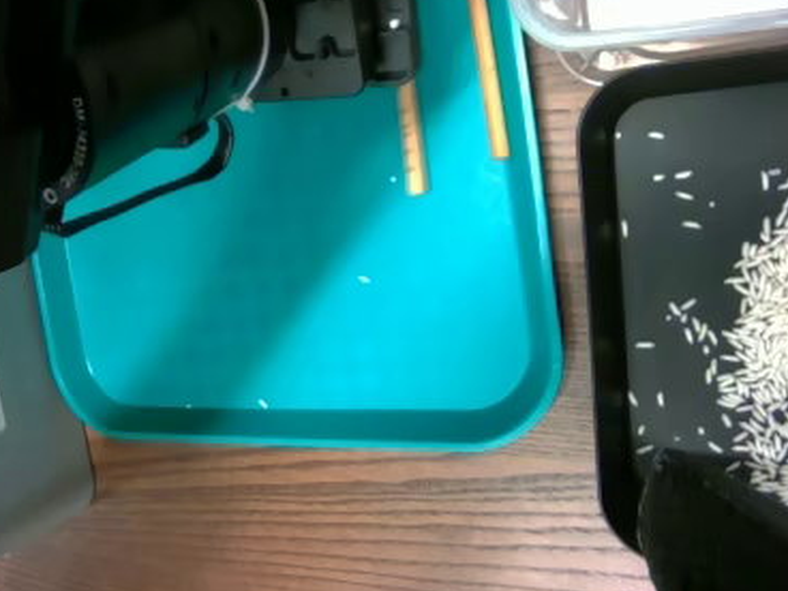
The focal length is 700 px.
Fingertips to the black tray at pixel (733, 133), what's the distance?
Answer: 245 millimeters
